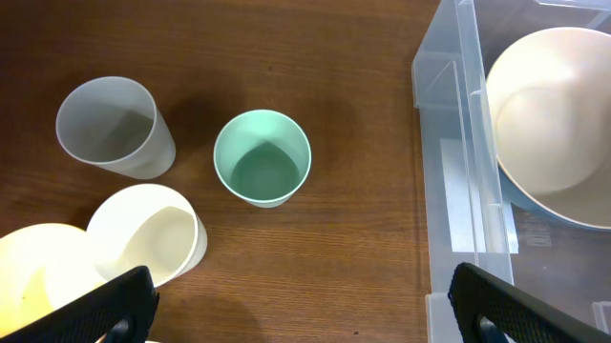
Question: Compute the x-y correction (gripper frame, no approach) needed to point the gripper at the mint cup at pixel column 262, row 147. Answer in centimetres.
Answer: 4.5 cm to the left / 4.3 cm down

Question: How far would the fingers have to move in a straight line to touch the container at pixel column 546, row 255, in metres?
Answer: Roughly 0.342 m

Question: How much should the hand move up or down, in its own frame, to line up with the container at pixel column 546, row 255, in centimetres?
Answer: 14.7 cm down

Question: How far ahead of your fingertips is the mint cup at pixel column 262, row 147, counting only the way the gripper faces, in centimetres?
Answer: Roughly 22.4 cm

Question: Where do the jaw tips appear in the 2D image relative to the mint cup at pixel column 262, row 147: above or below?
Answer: Below

